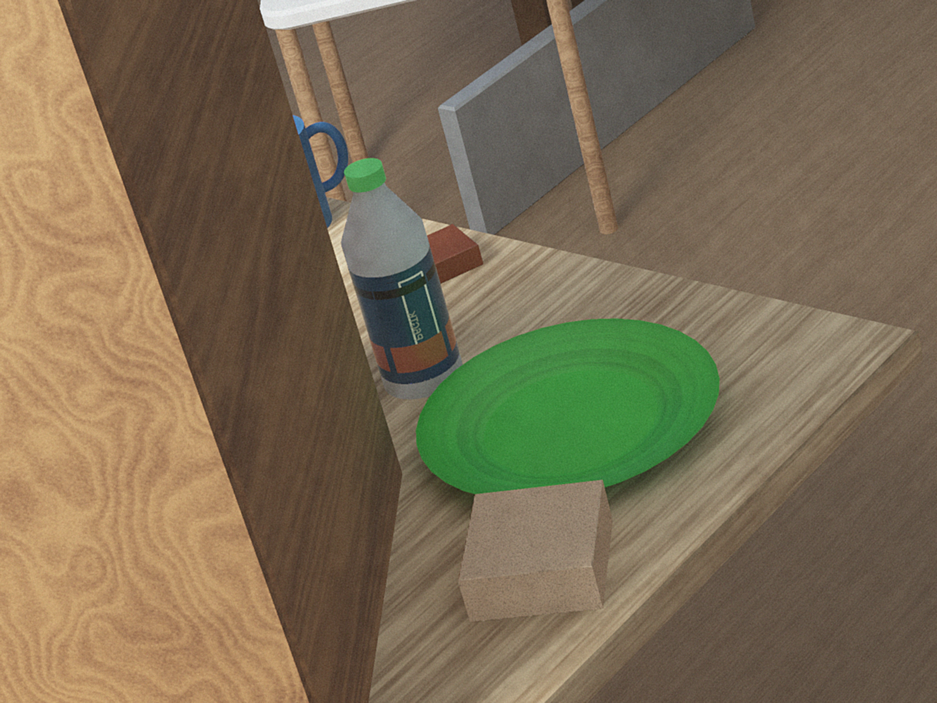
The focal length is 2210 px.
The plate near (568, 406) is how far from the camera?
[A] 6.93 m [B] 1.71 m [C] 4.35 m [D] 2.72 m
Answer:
[B] 1.71 m
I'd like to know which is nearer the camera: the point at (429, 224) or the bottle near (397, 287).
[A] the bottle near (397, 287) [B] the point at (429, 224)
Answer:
[A] the bottle near (397, 287)
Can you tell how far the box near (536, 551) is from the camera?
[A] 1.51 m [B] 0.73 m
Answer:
[A] 1.51 m
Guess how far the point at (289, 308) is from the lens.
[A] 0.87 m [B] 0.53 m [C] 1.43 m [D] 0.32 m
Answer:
[C] 1.43 m
